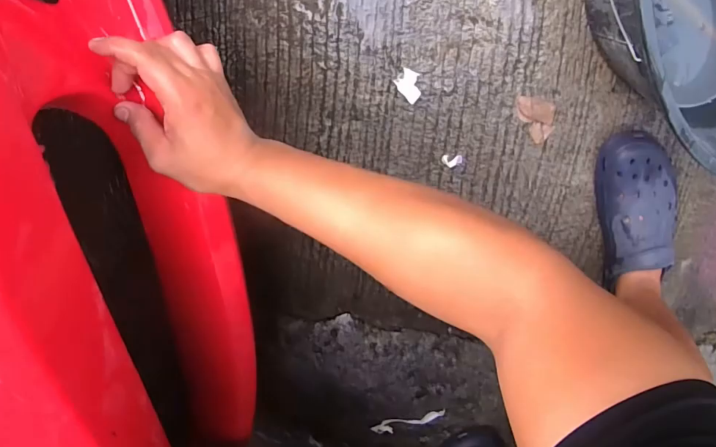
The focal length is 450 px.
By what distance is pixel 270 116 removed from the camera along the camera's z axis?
1.901 ft

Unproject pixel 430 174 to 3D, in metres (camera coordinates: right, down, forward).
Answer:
(0.095, -0.062, 0.584)

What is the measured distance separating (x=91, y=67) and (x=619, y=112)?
1.960 feet

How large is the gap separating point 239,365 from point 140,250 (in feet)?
0.580

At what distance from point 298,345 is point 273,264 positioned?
0.139m

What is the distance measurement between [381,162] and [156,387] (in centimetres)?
39.5

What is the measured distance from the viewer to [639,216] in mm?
496

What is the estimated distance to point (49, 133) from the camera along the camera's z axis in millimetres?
278

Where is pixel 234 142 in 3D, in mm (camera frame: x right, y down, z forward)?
(-91, -61, 324)

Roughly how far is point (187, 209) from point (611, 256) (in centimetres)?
53.4

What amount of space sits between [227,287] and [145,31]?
0.842 ft

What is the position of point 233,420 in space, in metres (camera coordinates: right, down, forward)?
(-0.142, 0.253, 0.519)

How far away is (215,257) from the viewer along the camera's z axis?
1.364ft

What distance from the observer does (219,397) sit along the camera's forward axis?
495 millimetres

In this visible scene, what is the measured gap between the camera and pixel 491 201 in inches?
22.97

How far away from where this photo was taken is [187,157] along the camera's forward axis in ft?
1.022

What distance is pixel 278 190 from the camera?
1.094 feet

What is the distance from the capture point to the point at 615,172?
49.5cm
